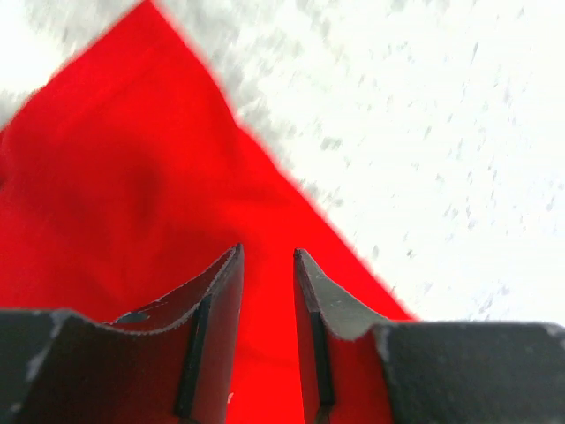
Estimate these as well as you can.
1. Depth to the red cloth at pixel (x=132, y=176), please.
16.1 cm
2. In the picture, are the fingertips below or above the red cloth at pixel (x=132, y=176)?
below
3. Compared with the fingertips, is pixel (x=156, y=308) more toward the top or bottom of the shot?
bottom
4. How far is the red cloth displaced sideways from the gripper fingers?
left: 6.4 cm
